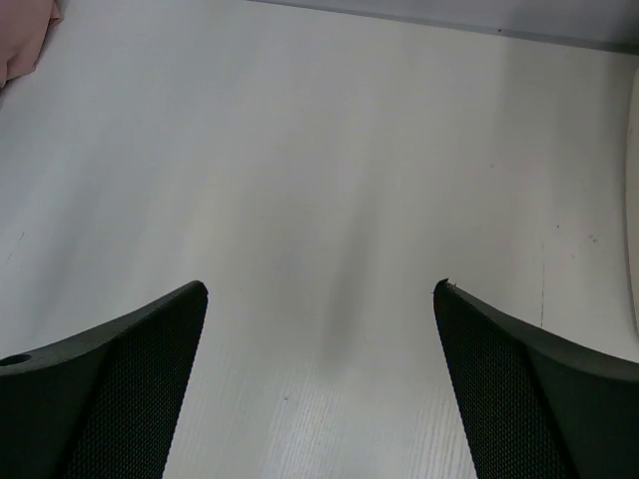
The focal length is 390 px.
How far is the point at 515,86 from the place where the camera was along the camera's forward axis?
436 millimetres

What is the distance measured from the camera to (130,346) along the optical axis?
0.301 ft

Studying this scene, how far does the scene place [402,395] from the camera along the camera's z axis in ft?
1.174

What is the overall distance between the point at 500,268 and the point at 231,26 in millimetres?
442

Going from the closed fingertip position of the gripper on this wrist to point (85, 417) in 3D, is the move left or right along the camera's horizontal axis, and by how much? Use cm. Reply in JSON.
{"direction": "left", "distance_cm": 4.5}

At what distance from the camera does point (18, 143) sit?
1.603ft

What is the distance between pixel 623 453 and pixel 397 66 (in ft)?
1.537

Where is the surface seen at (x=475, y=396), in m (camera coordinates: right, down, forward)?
(0.043, 0.044, 0.110)

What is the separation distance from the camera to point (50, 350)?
0.273ft

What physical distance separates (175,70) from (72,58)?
0.153m

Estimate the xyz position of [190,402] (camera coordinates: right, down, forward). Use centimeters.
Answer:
(-13.0, 15.6, 37.7)

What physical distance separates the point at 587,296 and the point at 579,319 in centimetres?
2.4

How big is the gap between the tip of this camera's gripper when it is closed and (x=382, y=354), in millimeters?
244

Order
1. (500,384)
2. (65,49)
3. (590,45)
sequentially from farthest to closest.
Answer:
(65,49) → (590,45) → (500,384)

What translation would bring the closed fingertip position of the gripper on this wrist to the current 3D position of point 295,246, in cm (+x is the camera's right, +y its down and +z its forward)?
(-2.9, -1.2, 25.9)

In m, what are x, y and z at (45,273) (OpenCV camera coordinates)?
(-0.313, 0.036, 0.433)

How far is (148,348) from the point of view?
10.0 centimetres

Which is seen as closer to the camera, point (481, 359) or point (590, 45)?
point (481, 359)

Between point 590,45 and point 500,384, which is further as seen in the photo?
point 590,45

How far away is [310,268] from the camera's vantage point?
40.1cm

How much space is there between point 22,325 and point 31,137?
0.784 feet

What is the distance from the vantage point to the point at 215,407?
37.3cm

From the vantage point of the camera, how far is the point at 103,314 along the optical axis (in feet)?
1.351

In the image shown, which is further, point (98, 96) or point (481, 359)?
point (98, 96)

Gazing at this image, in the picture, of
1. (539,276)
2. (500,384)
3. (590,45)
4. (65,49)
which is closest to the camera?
(500,384)

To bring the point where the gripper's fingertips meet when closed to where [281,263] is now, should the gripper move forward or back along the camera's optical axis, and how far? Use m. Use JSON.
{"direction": "forward", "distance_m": 0.256}
